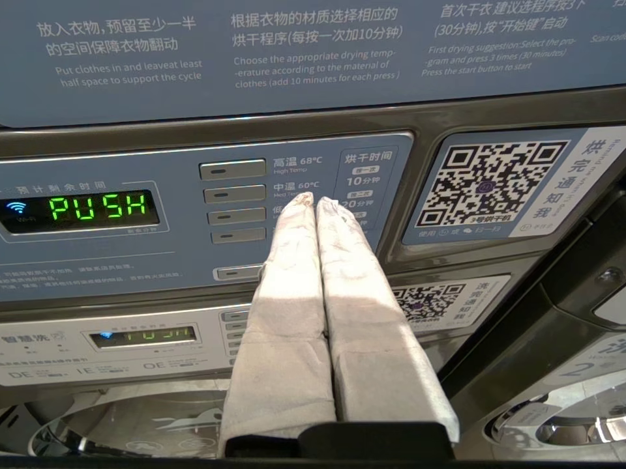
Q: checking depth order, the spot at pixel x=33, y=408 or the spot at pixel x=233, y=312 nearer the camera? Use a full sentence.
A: Between the spot at pixel x=33, y=408 and the spot at pixel x=233, y=312, the one that comes first in depth is the spot at pixel x=233, y=312.
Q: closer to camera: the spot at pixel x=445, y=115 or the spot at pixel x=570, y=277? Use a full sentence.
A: The spot at pixel x=445, y=115 and the spot at pixel x=570, y=277 differ in depth, and the closer of them is the spot at pixel x=445, y=115.
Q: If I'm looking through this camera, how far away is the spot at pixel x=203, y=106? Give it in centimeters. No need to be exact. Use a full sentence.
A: From where the picture was taken, the spot at pixel x=203, y=106 is about 16 centimetres away.
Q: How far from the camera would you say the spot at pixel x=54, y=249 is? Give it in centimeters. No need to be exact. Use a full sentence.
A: From where the picture was taken, the spot at pixel x=54, y=249 is about 20 centimetres away.
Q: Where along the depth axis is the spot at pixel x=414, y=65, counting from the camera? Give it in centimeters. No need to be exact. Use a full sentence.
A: Seen from the camera, the spot at pixel x=414, y=65 lies at a depth of 16 centimetres.
